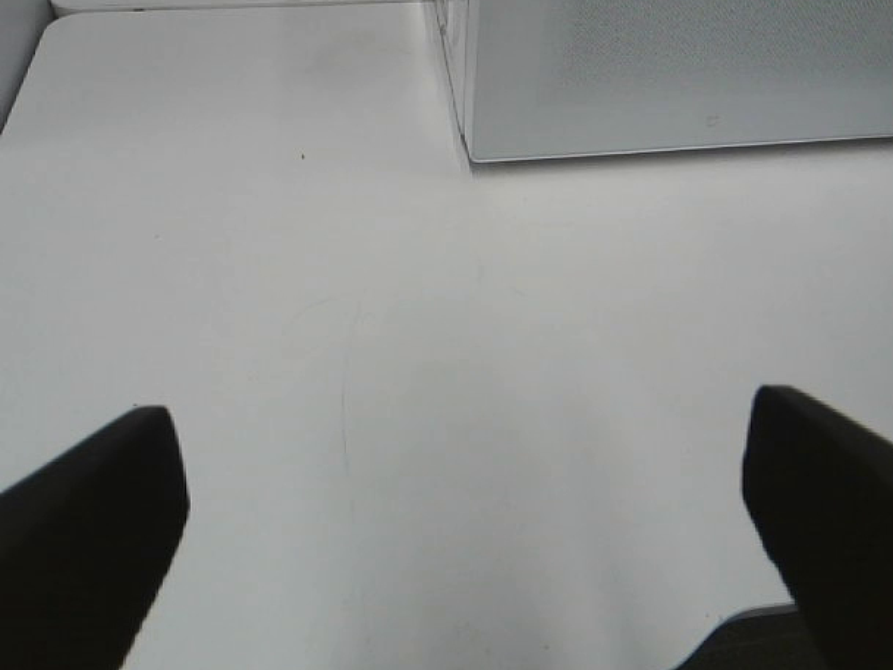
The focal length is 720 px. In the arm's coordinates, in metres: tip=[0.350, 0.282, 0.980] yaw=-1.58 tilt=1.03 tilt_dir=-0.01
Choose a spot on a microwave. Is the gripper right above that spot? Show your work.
Microwave: at (555, 75)
Where the gripper would land: below the image
Error right in the image ≈ 0.063 m
Error up in the image ≈ 0.373 m
Image right, in the arm's axes = (cos(yaw), sin(yaw)) = (cos(-1.58), sin(-1.58)) = (-0.009, -1.000)
Image up, in the arm's axes = (-sin(yaw), cos(yaw)) = (1.000, -0.009)
Move = error right * image right + error up * image up = 0.063 * (-0.009, -1.000) + 0.373 * (1.000, -0.009) = (0.372, -0.066) m
New position = tip + move = (0.350, 0.282) + (0.372, -0.066) = (0.722, 0.216) m
Length of the move = sqrt(0.372^2 + (-0.066)^2) = 0.378 m
Lined up (within 0.02 m)? 0.378 >= 0.02, so no
